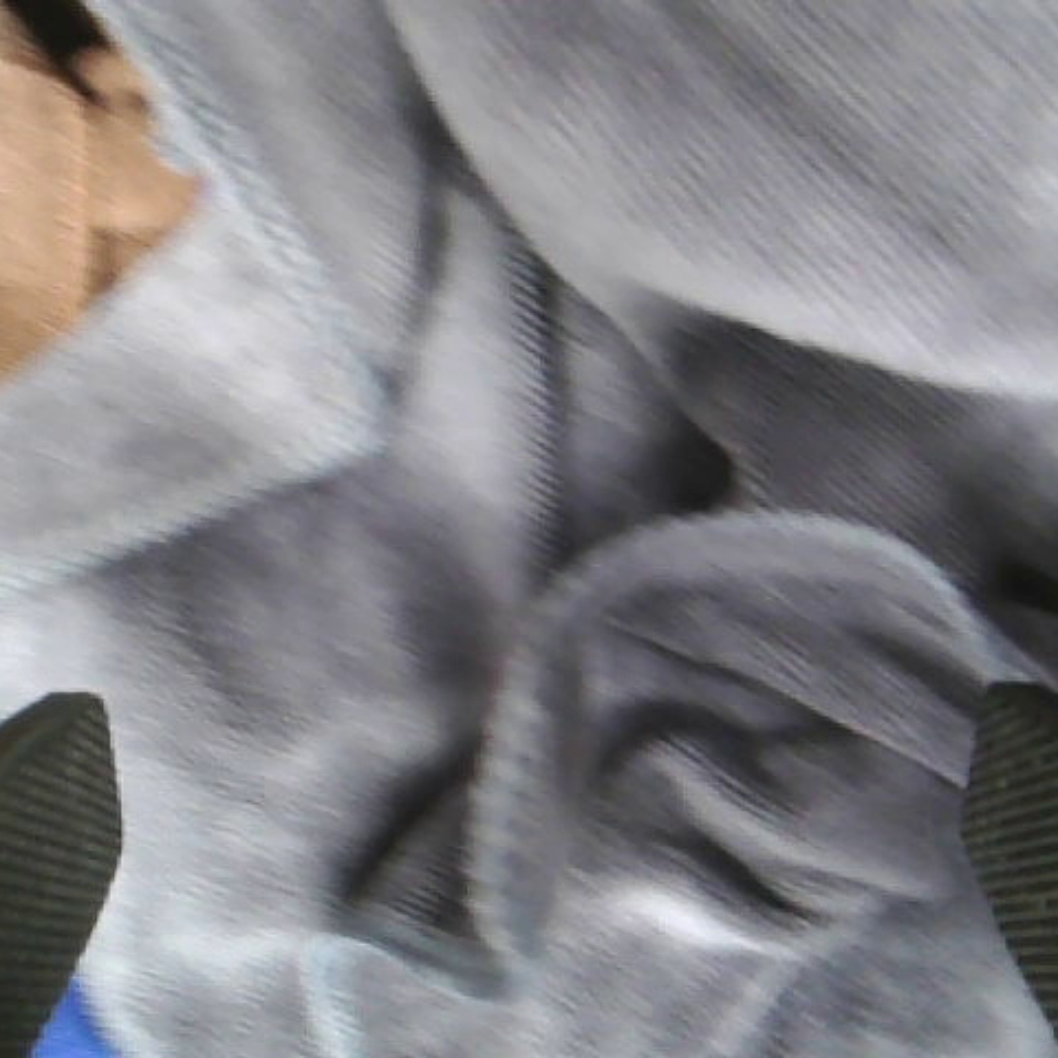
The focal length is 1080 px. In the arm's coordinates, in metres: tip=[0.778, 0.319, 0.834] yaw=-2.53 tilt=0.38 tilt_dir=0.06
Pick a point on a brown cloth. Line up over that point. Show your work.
Brown cloth: pixel (5, 181)
Where the gripper would land: (541, 767)
Error right in the image ≈ -0.103 m
Error up in the image ≈ 0.067 m
Image right, in the arm's axes = (cos(yaw), sin(yaw)) = (cos(-2.53), sin(-2.53)) = (-0.819, -0.574)
Image up, in the arm's axes = (-sin(yaw), cos(yaw)) = (0.574, -0.819)
Move = error right × image right + error up × image up = -0.103 × (-0.819, -0.574) + 0.067 × (0.574, -0.819) = (0.123, 0.004) m
Goal = tip + move = (0.778, 0.319) + (0.123, 0.004) = (0.901, 0.323) m
Distance to move = √(0.123² + 0.004²) = 0.123 m
Lined up before the move (within 0.02 m)? 0.123 ≥ 0.02, so no
